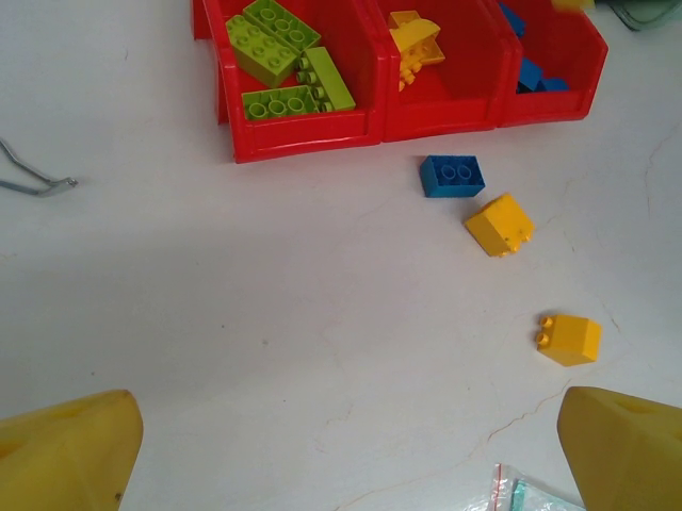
Prompt: Where would you grab the yellow lego at pixel (501,226), its left or right side, to pull it in toward the middle of the image?
A. left
B. right
Response: A

Prompt: For a narrow frame that holds only half the photo, right or left, which half should go in so the yellow lego at pixel (501,226) is excluded?
A. right
B. left
Response: B

Prompt: Suppose a robot must pull the blue brick at pixel (548,84), not push it, so it lines up with the image centre. Which side of the blue brick at pixel (548,84) should the gripper hold, left or right?
A. right
B. left
Response: B

